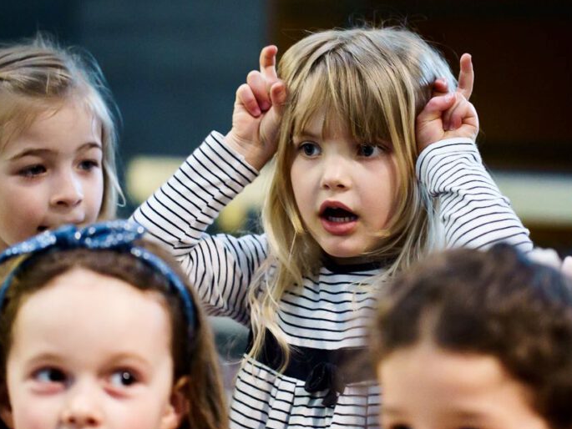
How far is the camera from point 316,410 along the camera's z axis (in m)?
4.16

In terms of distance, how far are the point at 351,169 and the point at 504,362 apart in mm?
1545

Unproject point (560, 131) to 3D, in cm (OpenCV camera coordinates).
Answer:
(155, -47, 1381)

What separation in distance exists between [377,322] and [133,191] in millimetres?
7039

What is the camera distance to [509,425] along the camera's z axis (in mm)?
2679

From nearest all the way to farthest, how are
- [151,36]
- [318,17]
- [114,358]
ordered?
[114,358], [151,36], [318,17]

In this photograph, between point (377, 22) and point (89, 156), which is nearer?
point (89, 156)

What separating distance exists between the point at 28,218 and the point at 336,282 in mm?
687

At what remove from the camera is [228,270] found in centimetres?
448

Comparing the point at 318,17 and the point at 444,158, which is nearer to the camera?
the point at 444,158

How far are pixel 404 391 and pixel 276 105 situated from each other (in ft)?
5.67

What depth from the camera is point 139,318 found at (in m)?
3.25

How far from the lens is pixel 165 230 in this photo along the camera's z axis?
4451 millimetres

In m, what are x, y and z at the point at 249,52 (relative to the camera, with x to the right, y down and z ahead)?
(-0.15, -0.67, 10.11)

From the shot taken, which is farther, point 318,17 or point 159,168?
point 318,17

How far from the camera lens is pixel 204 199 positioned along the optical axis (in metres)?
4.50

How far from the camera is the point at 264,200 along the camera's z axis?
4598 mm

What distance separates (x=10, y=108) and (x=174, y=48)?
514cm

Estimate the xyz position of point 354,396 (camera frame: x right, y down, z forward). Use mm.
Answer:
(114, 303, 4092)

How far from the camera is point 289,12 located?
12.0m

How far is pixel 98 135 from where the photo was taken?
4863 mm

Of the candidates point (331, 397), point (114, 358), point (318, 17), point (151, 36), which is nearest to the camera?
point (114, 358)

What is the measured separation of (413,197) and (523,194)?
708cm
